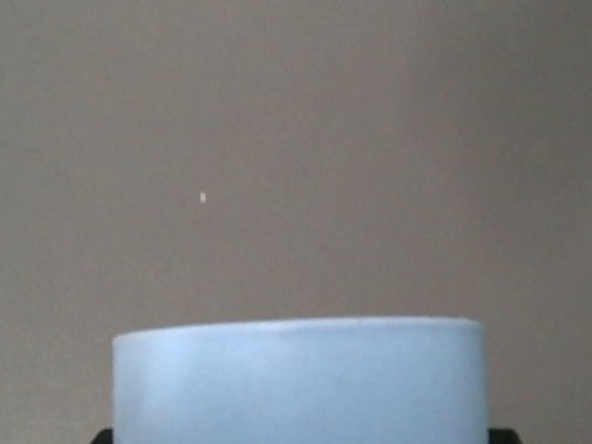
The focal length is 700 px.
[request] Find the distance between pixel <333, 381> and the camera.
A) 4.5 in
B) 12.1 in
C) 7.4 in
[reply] A)
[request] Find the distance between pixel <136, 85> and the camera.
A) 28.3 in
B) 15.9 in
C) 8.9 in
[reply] B)
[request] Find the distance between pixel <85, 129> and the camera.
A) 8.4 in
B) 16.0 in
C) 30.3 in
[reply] B)
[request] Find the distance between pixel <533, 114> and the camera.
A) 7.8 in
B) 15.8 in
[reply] B)
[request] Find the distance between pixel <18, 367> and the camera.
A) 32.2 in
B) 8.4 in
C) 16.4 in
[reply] C)
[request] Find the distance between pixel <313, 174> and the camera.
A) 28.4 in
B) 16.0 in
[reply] B)
